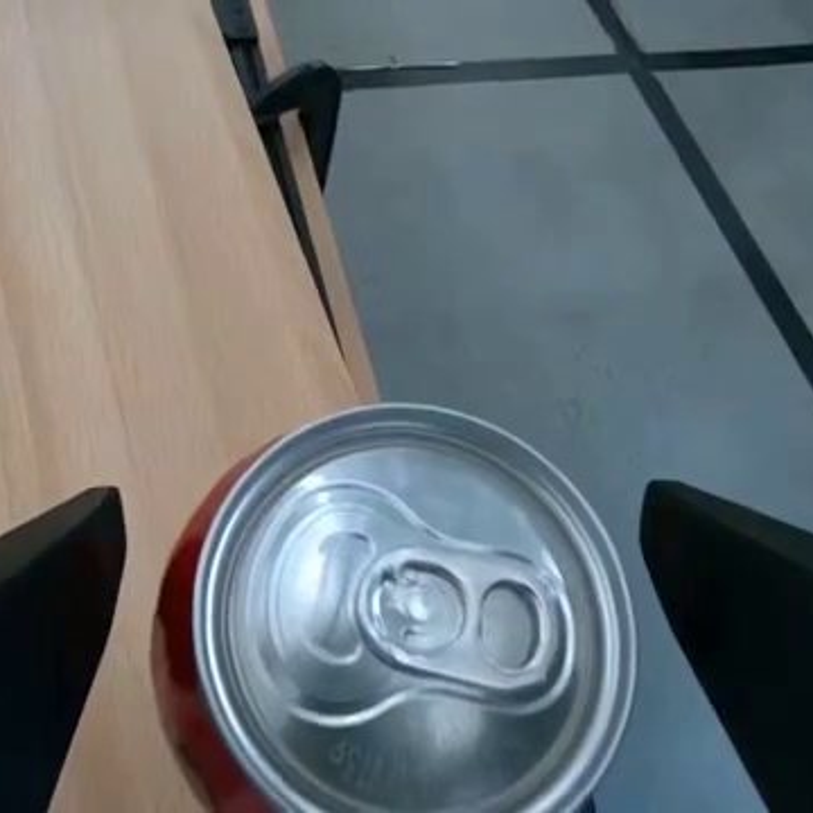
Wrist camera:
distance from camera to the red aluminium drink can at 396,622 - 91 millimeters
